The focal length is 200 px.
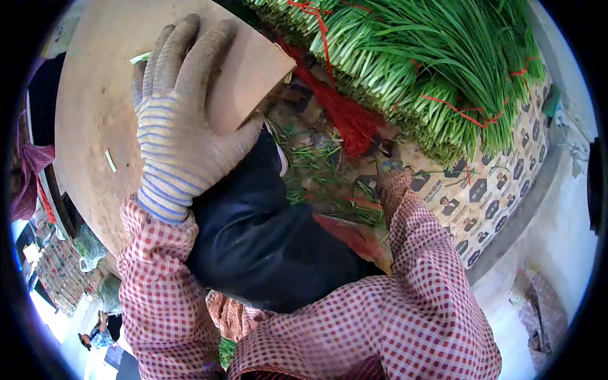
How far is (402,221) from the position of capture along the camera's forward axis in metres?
0.347

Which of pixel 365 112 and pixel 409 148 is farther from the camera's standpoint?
pixel 409 148

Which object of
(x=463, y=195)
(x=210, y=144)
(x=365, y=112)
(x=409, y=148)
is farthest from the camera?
(x=463, y=195)

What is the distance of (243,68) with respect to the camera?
129 millimetres

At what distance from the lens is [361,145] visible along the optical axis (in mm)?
547

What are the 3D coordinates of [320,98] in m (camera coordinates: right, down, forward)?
(0.041, -0.237, 0.490)

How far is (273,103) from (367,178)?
14.61 inches

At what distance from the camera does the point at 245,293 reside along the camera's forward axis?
189 millimetres

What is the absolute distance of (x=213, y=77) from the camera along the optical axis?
0.131 meters

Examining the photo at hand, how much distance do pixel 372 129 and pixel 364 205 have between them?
10.61 inches

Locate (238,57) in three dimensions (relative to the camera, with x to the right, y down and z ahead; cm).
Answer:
(-5.4, -10.2, 12.4)

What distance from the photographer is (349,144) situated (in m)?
0.553

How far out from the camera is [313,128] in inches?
21.36

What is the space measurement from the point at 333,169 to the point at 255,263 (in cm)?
45.0

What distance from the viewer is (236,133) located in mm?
153

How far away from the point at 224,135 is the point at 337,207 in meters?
0.576

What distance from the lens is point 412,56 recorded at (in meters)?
0.246

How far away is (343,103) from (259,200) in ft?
1.255

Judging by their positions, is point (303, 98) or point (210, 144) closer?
point (210, 144)

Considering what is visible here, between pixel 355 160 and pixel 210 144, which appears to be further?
pixel 355 160

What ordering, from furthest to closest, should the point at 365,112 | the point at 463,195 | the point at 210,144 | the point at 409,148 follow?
the point at 463,195 → the point at 409,148 → the point at 365,112 → the point at 210,144

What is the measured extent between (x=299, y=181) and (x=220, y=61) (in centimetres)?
52.0

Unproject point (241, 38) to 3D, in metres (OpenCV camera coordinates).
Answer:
(-0.051, -0.117, 0.116)
